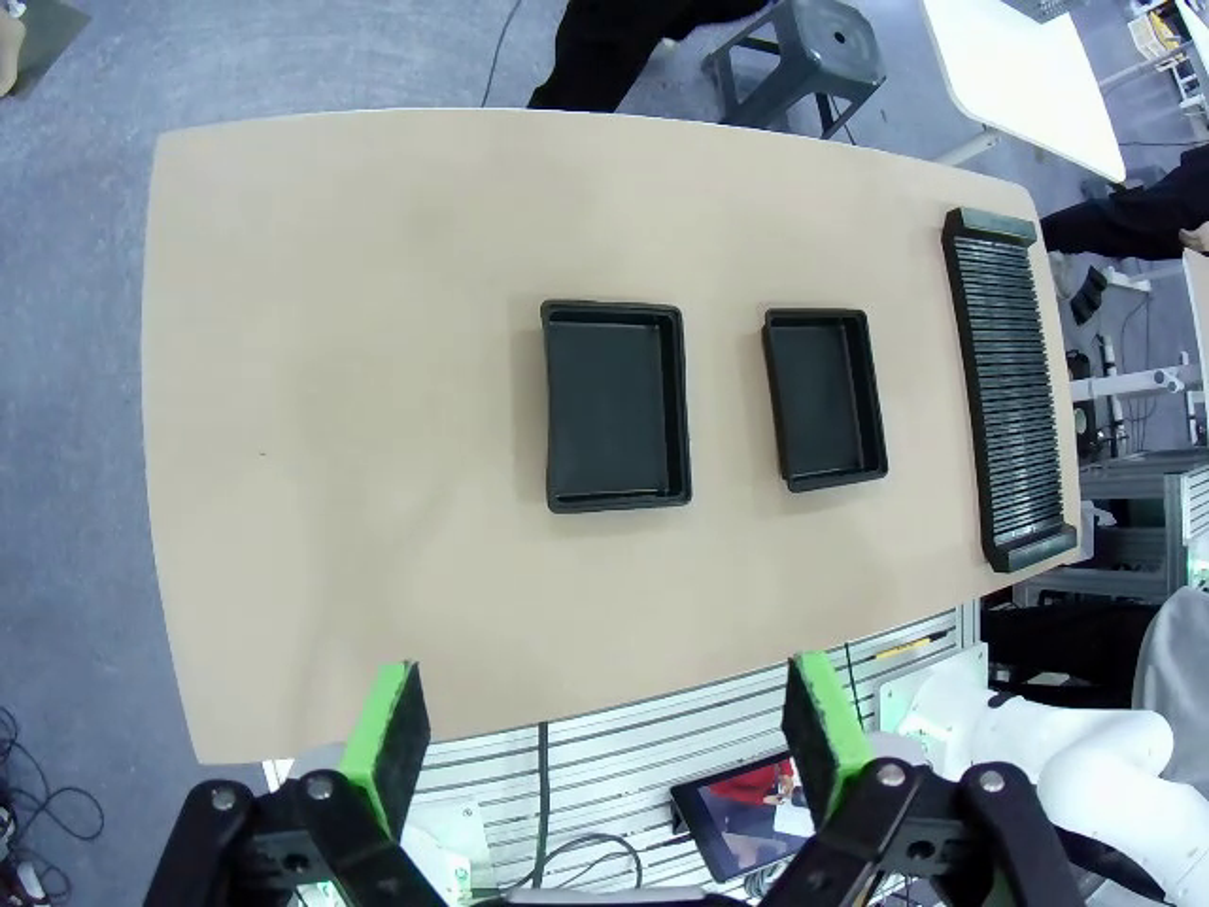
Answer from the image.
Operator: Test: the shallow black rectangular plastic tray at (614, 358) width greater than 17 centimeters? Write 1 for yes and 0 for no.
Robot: 0
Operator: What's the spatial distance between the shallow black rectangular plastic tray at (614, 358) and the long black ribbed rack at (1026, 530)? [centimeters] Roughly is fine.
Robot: 62 centimeters
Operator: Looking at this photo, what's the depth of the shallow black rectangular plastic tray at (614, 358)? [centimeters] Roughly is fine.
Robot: 64 centimeters
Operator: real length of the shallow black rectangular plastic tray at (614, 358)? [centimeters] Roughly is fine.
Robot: 19 centimeters
